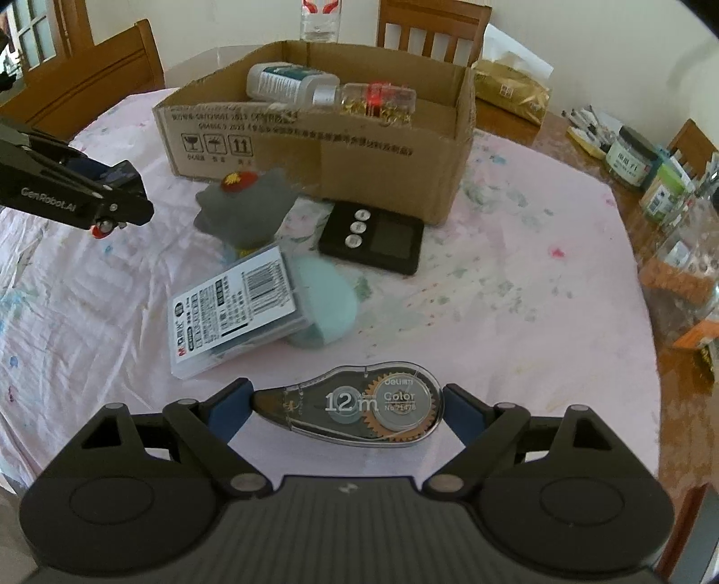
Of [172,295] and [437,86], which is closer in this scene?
[172,295]

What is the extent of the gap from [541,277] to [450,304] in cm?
8.8

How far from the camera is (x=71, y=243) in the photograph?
0.224 m

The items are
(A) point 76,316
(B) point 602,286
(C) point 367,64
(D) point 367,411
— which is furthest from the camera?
(C) point 367,64

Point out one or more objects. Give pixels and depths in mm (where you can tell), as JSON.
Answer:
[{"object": "grey plush toy", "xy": [250, 208], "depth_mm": 169}, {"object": "clear card box", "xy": [234, 309]}, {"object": "pink floral cloth", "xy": [516, 292], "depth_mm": 219}, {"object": "black digital scale", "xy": [372, 236], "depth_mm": 228}, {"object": "clear correction tape dispenser", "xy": [354, 406]}]

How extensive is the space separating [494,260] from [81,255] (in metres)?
0.341

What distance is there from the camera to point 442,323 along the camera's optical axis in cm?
20.3

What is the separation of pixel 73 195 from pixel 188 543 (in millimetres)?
159

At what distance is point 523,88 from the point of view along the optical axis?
364mm

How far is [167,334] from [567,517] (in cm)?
21.4

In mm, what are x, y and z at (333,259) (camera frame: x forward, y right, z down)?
(226, -10, -33)

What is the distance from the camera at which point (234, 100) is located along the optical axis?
1.017 ft

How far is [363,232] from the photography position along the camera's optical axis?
0.230 m

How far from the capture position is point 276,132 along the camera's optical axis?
20.9 cm

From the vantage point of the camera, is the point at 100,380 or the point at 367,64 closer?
the point at 100,380

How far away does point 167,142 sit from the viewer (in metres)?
0.234

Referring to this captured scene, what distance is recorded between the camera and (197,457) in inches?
2.44

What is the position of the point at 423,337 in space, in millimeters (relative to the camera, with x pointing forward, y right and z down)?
(197, 45, 18)
